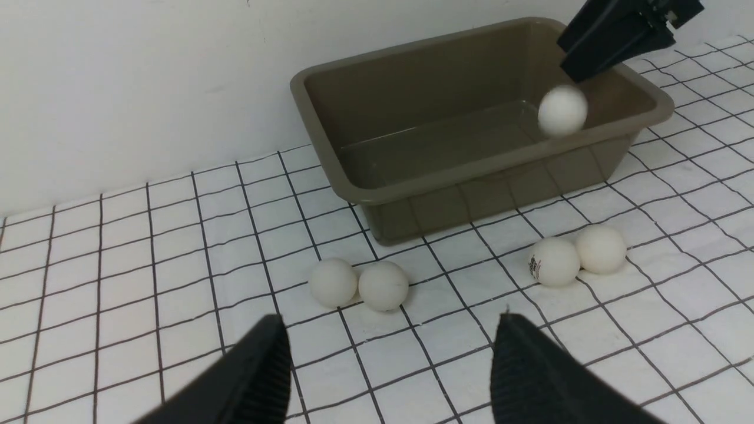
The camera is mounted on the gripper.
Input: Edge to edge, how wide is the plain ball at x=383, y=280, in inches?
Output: approximately 1.6 in
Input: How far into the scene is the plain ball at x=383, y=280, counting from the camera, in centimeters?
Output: approximately 41.8 cm
